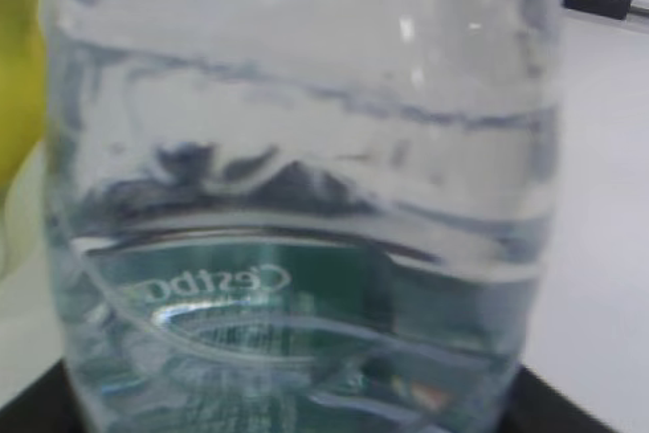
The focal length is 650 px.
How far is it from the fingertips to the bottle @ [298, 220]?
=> 9 centimeters.
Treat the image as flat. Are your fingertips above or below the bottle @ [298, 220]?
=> Below.
